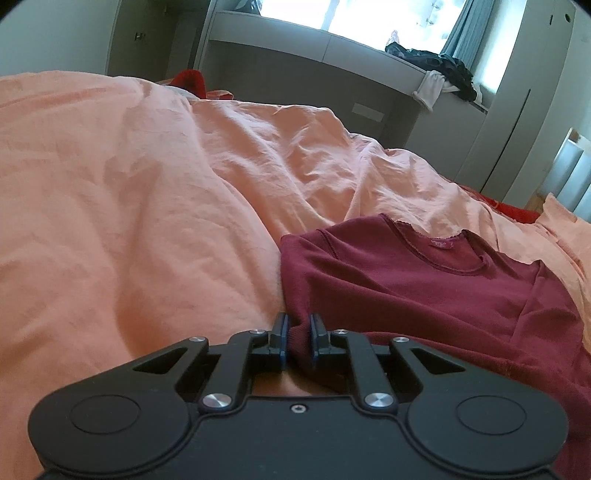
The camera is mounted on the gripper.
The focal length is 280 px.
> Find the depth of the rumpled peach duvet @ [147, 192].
22.0 centimeters
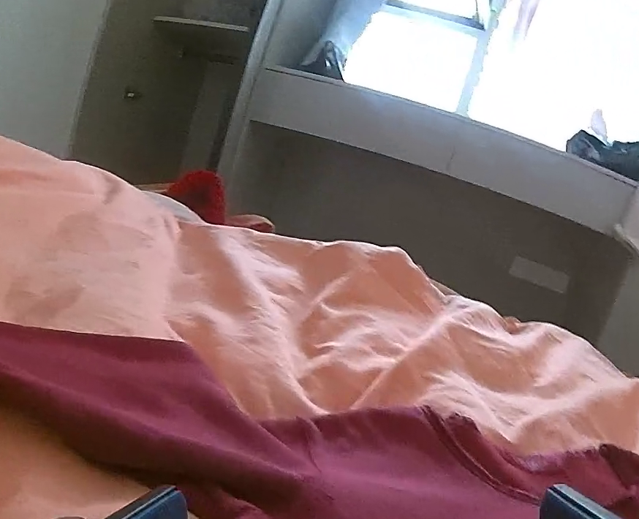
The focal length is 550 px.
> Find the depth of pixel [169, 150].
240.6 centimeters
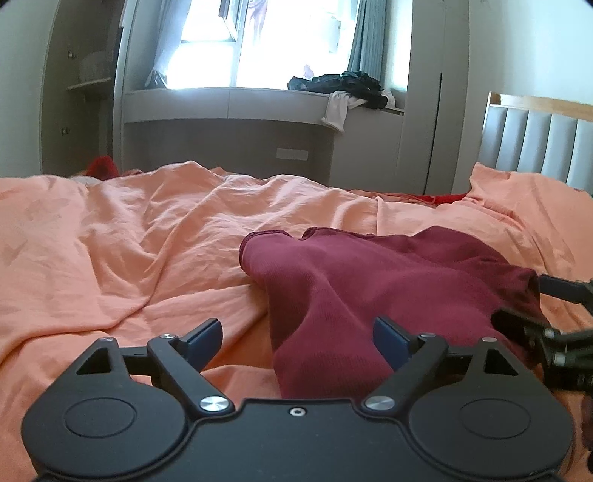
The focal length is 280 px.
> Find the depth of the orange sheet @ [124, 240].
37.4 centimeters
